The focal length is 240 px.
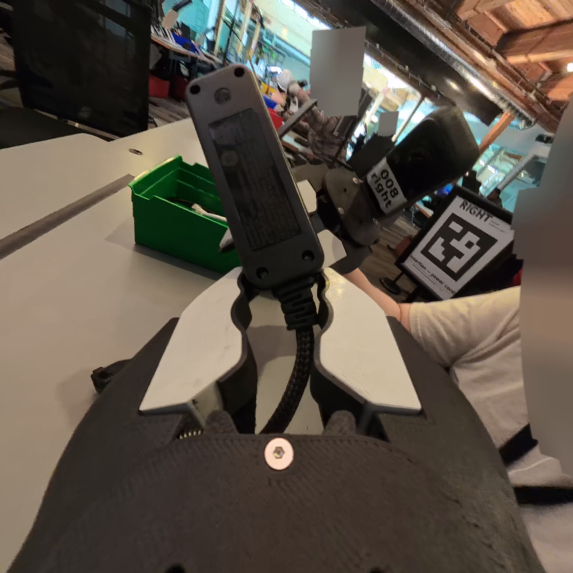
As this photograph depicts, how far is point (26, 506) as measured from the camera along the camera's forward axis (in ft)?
0.567

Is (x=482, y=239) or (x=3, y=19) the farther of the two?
(x=3, y=19)

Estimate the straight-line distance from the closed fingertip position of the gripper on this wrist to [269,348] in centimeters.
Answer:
25.3

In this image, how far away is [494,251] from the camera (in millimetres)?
663

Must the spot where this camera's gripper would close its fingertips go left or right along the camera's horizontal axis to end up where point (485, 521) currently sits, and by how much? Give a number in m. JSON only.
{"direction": "right", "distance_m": 0.037}

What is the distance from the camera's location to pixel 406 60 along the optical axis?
4709mm

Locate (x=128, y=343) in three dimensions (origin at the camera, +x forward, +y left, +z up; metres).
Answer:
(0.285, 0.188, -0.068)

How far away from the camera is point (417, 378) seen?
0.069m

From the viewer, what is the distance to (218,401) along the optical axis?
6.7 centimetres

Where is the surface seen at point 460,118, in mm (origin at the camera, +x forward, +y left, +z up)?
(148, -107, 103)

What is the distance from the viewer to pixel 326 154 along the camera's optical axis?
186.3 cm

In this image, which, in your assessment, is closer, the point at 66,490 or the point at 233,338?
the point at 66,490

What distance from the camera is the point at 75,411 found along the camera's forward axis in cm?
22.1

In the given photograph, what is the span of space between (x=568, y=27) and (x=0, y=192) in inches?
256.63

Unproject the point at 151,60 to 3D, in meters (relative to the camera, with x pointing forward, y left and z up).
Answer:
(3.634, 2.037, 3.417)

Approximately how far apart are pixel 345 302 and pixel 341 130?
75.74 inches

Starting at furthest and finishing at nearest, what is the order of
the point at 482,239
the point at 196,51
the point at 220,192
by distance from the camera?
the point at 196,51
the point at 482,239
the point at 220,192

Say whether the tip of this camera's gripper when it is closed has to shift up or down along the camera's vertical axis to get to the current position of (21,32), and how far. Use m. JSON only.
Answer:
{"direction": "up", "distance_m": 0.993}

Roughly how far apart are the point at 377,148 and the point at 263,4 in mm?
5309

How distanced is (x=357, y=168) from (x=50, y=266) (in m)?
2.327

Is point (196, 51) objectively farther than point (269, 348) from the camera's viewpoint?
Yes

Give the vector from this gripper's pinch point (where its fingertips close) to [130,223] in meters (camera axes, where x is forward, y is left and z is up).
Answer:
(0.292, 0.282, 0.106)

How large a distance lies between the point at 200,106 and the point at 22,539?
0.967ft

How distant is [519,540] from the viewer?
4.2cm

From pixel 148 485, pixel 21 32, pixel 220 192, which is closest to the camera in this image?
pixel 148 485

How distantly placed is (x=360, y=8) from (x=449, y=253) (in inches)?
237.29

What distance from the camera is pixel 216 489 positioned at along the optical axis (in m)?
0.045
